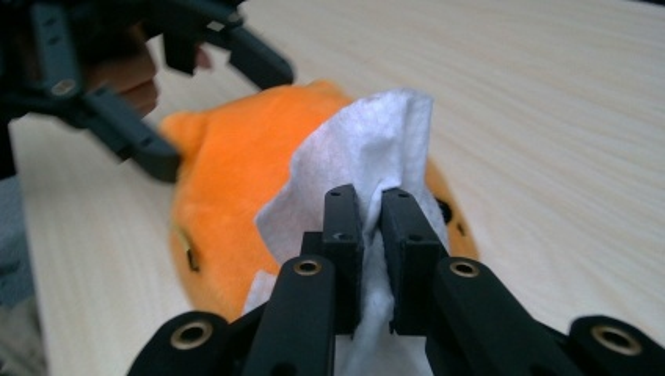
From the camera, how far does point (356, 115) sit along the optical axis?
105mm

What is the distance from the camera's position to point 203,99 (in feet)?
1.13

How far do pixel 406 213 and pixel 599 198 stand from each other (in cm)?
19.6

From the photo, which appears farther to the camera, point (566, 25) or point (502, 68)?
point (566, 25)

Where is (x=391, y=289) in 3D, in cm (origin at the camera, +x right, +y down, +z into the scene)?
(1.4, 2.4, 8.2)

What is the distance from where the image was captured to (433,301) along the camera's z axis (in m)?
0.07

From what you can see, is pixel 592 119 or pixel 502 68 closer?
pixel 592 119

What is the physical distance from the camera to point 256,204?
11.0cm

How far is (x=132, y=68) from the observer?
18.4 centimetres

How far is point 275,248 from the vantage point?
0.11 m

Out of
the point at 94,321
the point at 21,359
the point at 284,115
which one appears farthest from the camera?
the point at 21,359

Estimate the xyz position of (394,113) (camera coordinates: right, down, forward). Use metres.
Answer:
(0.019, -0.023, 0.105)

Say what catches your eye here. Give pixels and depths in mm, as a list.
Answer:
- white wipe (369, 157): 101 mm

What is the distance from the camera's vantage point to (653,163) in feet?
0.73

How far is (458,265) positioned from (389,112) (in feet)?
0.18

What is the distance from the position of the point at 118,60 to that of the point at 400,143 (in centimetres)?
16.2

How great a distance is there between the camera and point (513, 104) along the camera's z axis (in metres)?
0.28

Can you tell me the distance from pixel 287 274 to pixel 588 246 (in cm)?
20.0
